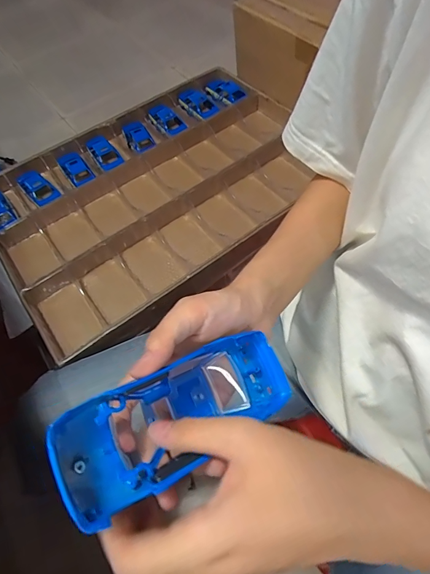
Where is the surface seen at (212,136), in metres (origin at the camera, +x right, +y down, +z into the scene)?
(-0.006, -0.343, 0.825)

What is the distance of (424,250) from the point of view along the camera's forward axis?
0.768 feet

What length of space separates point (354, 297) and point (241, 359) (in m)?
0.153

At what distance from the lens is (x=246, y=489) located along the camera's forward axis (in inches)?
6.74

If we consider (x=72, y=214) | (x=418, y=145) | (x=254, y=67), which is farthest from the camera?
(x=254, y=67)

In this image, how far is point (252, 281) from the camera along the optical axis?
263mm

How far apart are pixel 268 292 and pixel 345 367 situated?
5.55 inches

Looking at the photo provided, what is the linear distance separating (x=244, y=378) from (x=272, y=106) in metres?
0.757

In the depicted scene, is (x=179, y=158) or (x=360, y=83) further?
(x=179, y=158)

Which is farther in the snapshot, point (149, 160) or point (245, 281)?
point (149, 160)

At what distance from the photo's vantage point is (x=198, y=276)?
0.593 meters

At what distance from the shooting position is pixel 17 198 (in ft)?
2.491

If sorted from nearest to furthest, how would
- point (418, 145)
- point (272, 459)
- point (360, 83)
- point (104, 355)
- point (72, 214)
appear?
point (272, 459) < point (418, 145) < point (360, 83) < point (104, 355) < point (72, 214)

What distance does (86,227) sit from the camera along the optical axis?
2.412 feet

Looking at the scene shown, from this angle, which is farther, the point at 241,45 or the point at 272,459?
the point at 241,45

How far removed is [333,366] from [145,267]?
0.373 metres

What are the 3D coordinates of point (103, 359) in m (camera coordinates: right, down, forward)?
(-0.147, 0.094, 0.495)

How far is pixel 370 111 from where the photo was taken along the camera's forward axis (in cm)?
27.5

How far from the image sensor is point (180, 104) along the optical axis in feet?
2.900

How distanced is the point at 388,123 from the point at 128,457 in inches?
10.24

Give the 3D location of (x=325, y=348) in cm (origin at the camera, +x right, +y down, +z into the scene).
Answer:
(11.4, 6.2, 39.3)

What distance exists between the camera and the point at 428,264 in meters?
0.239

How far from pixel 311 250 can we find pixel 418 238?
9.7 cm
